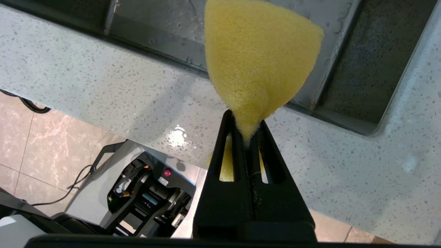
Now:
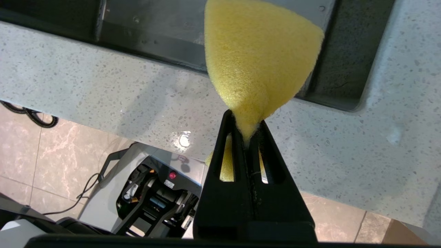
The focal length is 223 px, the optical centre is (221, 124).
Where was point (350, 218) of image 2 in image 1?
[338, 227]
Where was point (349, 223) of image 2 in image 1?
[337, 232]
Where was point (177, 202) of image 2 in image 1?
[170, 200]
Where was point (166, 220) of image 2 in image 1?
[156, 217]
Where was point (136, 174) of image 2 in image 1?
[130, 169]
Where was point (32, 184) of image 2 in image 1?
[20, 169]
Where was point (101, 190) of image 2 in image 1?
[93, 182]
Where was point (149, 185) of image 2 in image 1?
[142, 180]
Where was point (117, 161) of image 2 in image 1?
[111, 154]
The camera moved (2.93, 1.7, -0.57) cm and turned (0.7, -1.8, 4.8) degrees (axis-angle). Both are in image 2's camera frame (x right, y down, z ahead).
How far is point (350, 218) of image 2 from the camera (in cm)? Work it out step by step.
Match in image 1: (338, 227)
Lens distortion: small
Corrected for the turn = (338, 227) rotated by (-0.7, 1.8, -4.8) degrees = (356, 221)
Shift in x = 356 - 350 = 6 px, too small to triangulate
Depth ≈ 114.5 cm
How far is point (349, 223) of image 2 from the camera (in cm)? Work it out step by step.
Match in image 1: (337, 232)
Lens distortion: small
Corrected for the turn = (337, 232) rotated by (-0.7, 1.8, -4.8) degrees = (356, 227)
Shift in x = 356 - 349 = 7 px, too small to triangulate
Depth ≈ 114.9 cm
